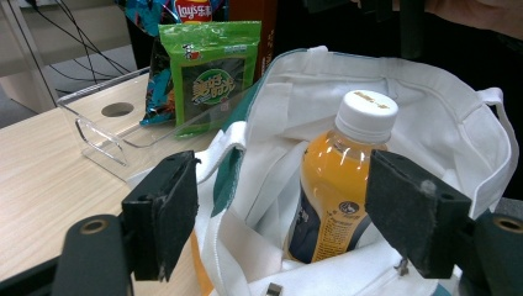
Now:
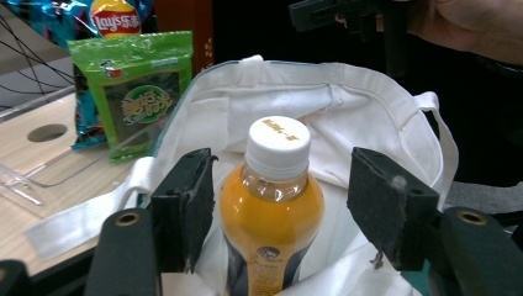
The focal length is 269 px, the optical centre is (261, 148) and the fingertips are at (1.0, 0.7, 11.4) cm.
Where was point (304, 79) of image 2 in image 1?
[362, 72]
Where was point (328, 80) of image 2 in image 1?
[385, 74]
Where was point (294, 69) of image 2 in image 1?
[354, 61]
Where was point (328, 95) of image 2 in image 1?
[384, 89]
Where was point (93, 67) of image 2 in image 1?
[176, 48]
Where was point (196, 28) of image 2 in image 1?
[264, 19]
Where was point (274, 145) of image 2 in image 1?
[368, 110]
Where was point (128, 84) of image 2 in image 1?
[201, 67]
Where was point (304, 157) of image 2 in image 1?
[390, 123]
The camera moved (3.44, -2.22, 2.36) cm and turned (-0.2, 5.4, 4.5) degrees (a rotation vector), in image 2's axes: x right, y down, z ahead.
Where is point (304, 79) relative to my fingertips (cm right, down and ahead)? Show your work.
In image 1: (362, 72)
Lens distortion: small
Without the rotation = (362, 72) rotated by (0.2, -5.4, -4.5) degrees = (328, 67)
Parallax in x = 328 - 304 = 24 px
Pixels from centre = 328 - 261 = 67 px
Depth = (focal length * move right - pixels from centre * move ahead) / parallax = (269 * 3.44 - 67 * 2.36) / 24 = (925.36 - 158.12) / 24 = 767.24 / 24 = 32.0 cm
Right of the camera = (x - centre x) * depth / focal length = (304 - 261) * 32.0 / 269 = 5.1 cm
Down from the camera = (y - centre y) * depth / focal length = (79 - 148) * 32.0 / 269 = -8.2 cm
Offset = (right, down, depth) - fingertips = (5.1, -8.2, 32.0) - (1.0, 0.7, 11.4) = (4.1, -8.9, 20.6) cm
Between the fingers? no
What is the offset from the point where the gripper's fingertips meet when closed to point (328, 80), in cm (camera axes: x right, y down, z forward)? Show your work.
In image 1: (385, 74)
Lens distortion: small
Without the rotation = (385, 74) rotated by (0.2, -5.4, -4.5) degrees = (350, 68)
Parallax in x = 350 - 328 = 22 px
Pixels from centre = 350 - 261 = 89 px
Depth = (focal length * move right - pixels from centre * move ahead) / parallax = (269 * 3.44 - 89 * 2.36) / 22 = (925.36 - 210.04) / 22 = 715.32 / 22 = 32.5 cm
Right of the camera = (x - centre x) * depth / focal length = (328 - 261) * 32.5 / 269 = 8.1 cm
Down from the camera = (y - centre y) * depth / focal length = (80 - 148) * 32.5 / 269 = -8.2 cm
Offset = (right, down, depth) - fingertips = (8.1, -8.2, 32.5) - (1.0, 0.7, 11.4) = (7.1, -8.9, 21.1) cm
Between the fingers? no
